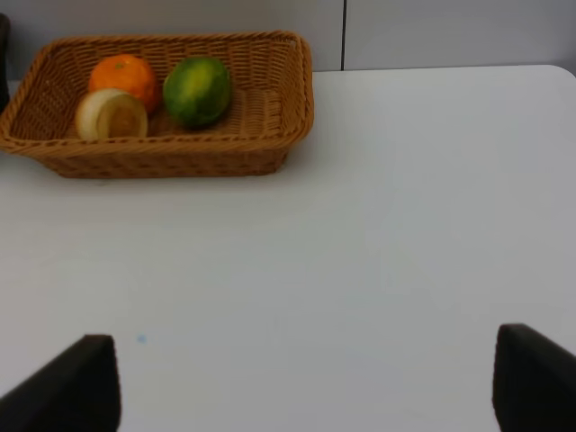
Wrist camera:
1. What is the direct line distance between the tan basket at 268,117 and the green fruit at 196,87? (Unit: centimeters) Just the number.
9.0
2. What's the green fruit's width? (Unit: centimeters) Just the number.
7.2
